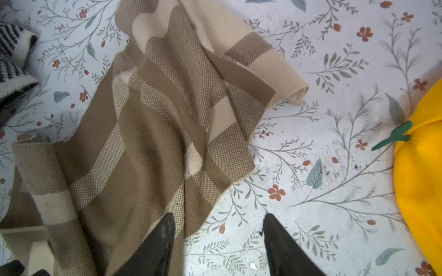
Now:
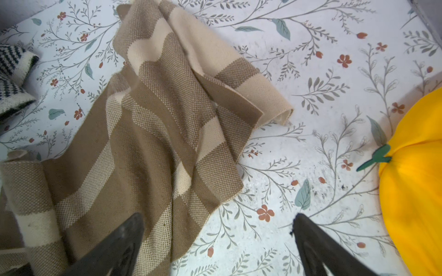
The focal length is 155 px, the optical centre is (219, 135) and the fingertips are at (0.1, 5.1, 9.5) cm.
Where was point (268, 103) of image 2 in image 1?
[282, 81]
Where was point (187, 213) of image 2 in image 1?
[198, 193]
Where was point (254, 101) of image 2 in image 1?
[267, 79]
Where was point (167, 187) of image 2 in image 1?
[178, 167]
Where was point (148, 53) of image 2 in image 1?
[153, 29]
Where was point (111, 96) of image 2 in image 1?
[118, 76]
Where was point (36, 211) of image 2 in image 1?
[52, 191]
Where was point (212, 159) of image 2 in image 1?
[224, 140]
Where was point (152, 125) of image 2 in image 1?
[161, 105]
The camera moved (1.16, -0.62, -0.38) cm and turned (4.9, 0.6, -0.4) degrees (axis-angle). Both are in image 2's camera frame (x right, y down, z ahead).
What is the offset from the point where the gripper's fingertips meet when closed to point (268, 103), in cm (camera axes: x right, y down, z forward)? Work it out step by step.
In image 1: (282, 81)
Lens distortion: small
With the camera's turn undone = (282, 81) rotated by (-4.9, -0.6, 0.4) degrees = (279, 96)
Disparity in x = 279 - 268 = 11 px
Pixels from centre = 279 - 219 = 60 px
Depth = (focal length · move right - pixels from centre · move ahead) / disparity = (155 · 1.16 - 60 · (-0.38)) / 11 = (179.8 - (-22.8)) / 11 = 202.6 / 11 = 18.4 cm
Right of the camera ≈ 5.9 cm
Down from the camera ≈ -3.5 cm
From the fingertips = (right, down, depth) - fingertips = (5.9, -3.5, 18.4) - (0.1, 5.1, 9.5) = (5.8, -8.6, 8.9) cm
Between the fingers? no
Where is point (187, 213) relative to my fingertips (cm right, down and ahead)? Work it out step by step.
In image 1: (198, 193)
Lens distortion: small
With the camera's turn undone = (198, 193) rotated by (-4.9, -0.6, 0.4) degrees = (195, 209)
Disparity in x = 195 - 187 = 8 px, too small to triangulate
Estimated depth ≈ 19.3 cm
Right of the camera ≈ -4.0 cm
Down from the camera ≈ 9.1 cm
From the fingertips = (right, down, depth) - fingertips = (-4.0, 9.1, 19.3) - (0.1, 5.1, 9.5) = (-4.1, 4.0, 9.8) cm
Between the fingers? no
